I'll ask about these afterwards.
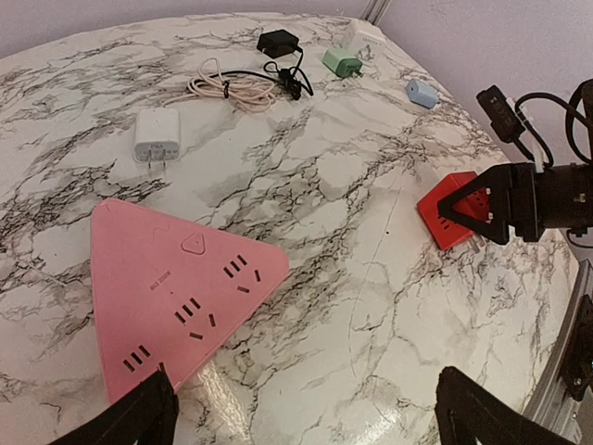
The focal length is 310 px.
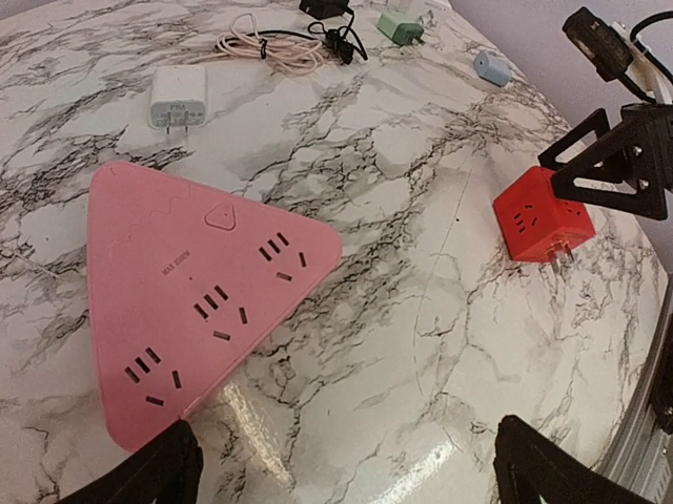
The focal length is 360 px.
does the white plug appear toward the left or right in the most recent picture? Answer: Left
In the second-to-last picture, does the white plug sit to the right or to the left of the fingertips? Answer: Left
